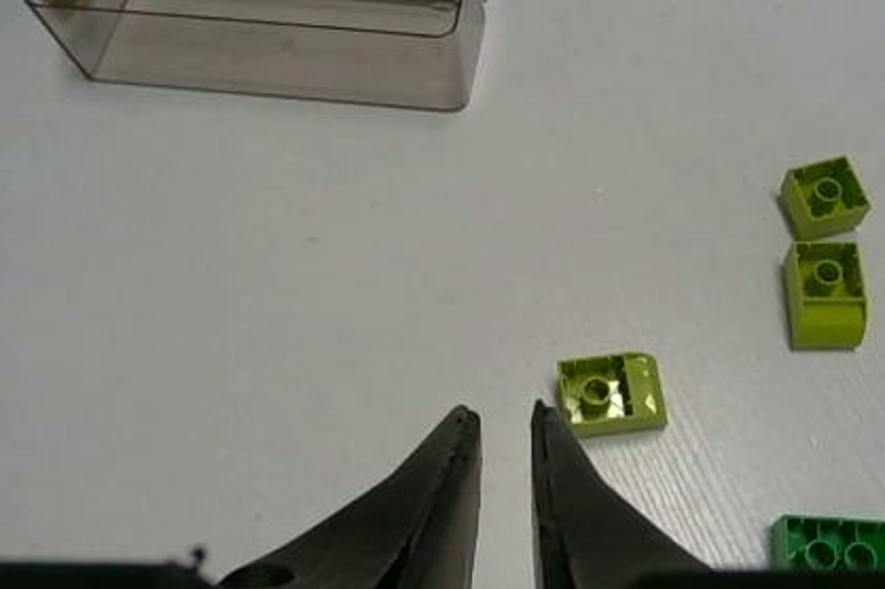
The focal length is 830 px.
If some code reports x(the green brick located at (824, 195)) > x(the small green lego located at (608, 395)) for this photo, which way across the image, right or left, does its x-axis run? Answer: right
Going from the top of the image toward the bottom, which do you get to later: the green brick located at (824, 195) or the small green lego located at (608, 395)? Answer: the small green lego
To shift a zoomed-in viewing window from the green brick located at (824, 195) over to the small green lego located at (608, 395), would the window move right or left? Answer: left
